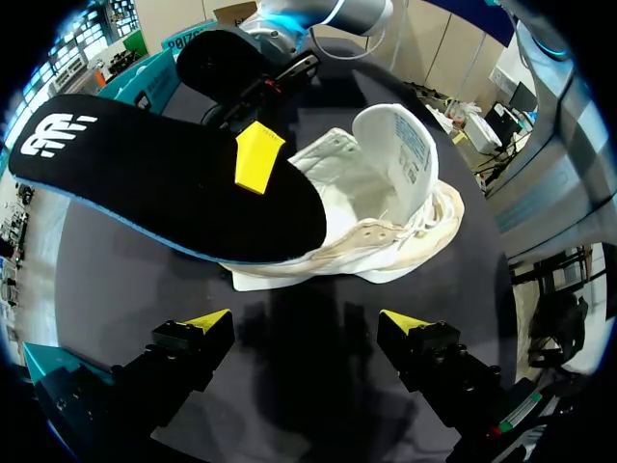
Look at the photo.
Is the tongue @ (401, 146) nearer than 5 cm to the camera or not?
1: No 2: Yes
1: No
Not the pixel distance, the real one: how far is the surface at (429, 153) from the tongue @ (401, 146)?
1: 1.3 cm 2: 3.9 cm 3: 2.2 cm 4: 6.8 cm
2: 3.9 cm
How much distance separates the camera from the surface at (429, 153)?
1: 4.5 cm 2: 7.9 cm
2: 7.9 cm
